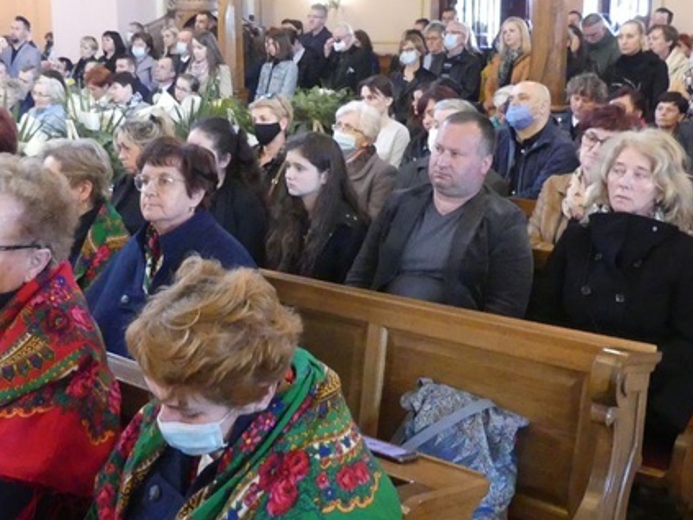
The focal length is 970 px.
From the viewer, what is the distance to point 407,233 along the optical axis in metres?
2.95

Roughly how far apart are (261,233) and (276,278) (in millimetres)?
942

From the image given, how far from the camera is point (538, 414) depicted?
2.17 metres

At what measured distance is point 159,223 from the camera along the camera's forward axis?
2640 mm

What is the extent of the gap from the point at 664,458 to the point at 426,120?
8.98 ft

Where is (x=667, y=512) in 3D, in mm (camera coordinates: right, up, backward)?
(975, -769, -3033)

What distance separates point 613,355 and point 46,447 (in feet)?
3.61

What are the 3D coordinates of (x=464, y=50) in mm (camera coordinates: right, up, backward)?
(983, 1756, -8203)

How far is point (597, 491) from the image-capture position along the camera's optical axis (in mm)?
2029

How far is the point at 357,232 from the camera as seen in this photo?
336 cm

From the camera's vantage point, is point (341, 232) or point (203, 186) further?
point (341, 232)

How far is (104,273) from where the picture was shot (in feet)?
9.42

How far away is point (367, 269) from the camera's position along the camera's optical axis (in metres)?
3.11

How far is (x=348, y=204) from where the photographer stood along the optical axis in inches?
134

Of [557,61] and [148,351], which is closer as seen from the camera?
[148,351]

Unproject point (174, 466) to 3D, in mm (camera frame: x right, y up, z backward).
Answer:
(-279, -335, -1563)

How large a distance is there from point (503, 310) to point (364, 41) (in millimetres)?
7121

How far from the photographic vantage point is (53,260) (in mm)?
1923

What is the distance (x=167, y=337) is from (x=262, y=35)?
1014 centimetres

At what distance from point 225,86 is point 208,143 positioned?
14.1 feet

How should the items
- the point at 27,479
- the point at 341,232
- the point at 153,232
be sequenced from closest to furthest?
1. the point at 27,479
2. the point at 153,232
3. the point at 341,232

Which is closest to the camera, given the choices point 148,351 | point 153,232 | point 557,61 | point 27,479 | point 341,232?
point 148,351

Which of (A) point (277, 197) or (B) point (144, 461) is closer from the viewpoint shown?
(B) point (144, 461)
